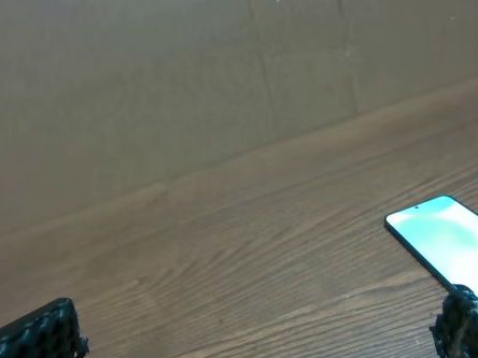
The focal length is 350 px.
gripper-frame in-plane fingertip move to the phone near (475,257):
right: 7.4 inches and down: 4.0 inches
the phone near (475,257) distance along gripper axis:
6.5 inches
